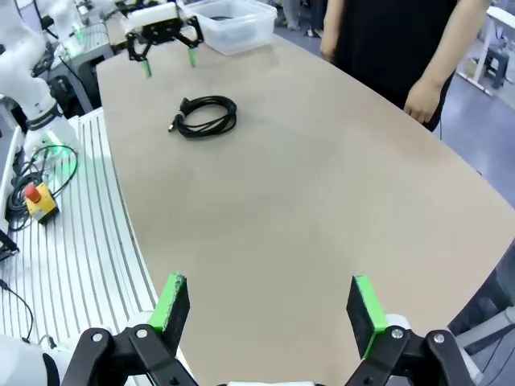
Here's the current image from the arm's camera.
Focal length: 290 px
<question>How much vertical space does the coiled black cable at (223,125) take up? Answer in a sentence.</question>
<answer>It's 0.7 in tall.</answer>
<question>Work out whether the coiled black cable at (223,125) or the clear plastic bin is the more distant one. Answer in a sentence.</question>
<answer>That would be the clear plastic bin.</answer>
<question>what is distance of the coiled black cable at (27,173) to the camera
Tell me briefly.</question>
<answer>Maybe 29.0 in.</answer>
